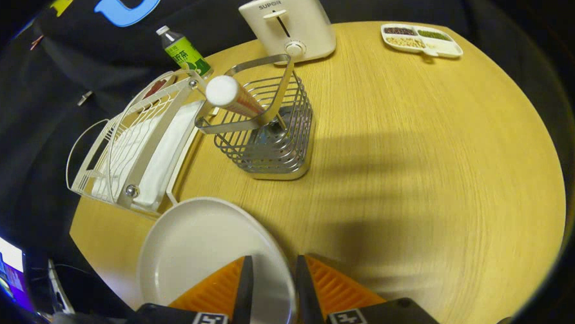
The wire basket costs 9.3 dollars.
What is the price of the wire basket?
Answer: The wire basket costs 9.3 dollars.
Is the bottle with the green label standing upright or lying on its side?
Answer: Lying on its side
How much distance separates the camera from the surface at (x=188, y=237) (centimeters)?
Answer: 20.0 cm.
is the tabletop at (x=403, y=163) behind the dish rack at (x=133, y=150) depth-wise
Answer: No.
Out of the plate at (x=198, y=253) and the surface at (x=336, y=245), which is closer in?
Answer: Pretty sure it's the surface at (x=336, y=245).
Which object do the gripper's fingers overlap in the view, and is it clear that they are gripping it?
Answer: The round white plate; a grip isn't clear
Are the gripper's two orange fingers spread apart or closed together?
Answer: Open, with a small gap
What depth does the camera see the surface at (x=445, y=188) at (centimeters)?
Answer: That's 14.8 cm.
